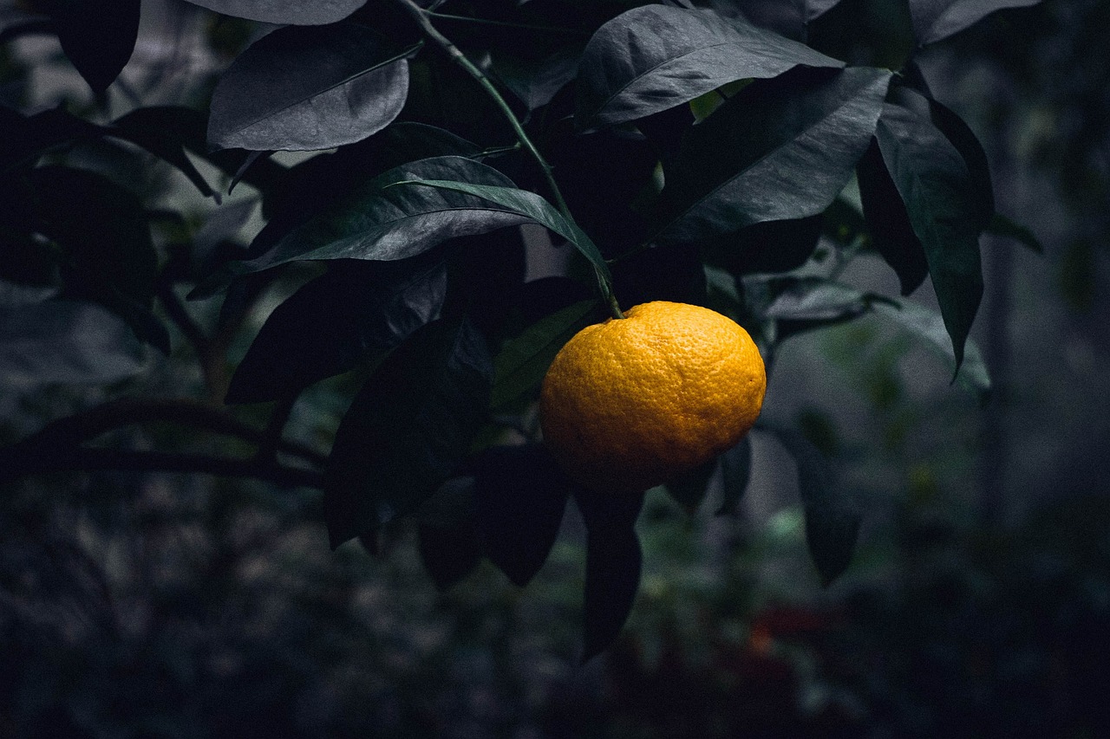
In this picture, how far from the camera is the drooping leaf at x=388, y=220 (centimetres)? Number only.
32.5
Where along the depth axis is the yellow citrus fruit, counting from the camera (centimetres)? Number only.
35.8
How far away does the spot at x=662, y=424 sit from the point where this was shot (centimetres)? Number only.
36.0
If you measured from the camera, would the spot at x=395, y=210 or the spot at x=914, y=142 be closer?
spot at x=395, y=210
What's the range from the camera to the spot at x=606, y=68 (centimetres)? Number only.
35.8
